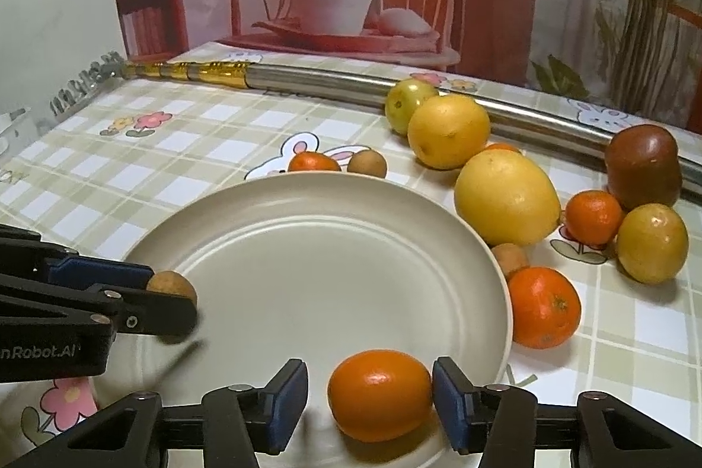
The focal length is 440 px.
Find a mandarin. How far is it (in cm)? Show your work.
Location: (380, 395)
Edge pixels: (375, 349), (384, 442)
Size in the image = sqrt((384 - 375)^2 + (442 - 349)^2) = 93 px
True size ≈ 3.4 cm
Depth = focal length * true size / size in the image = 440 * 3.4 / 93 = 16.1 cm
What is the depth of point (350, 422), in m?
0.151
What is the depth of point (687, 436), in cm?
15.8
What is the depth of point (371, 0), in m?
0.626
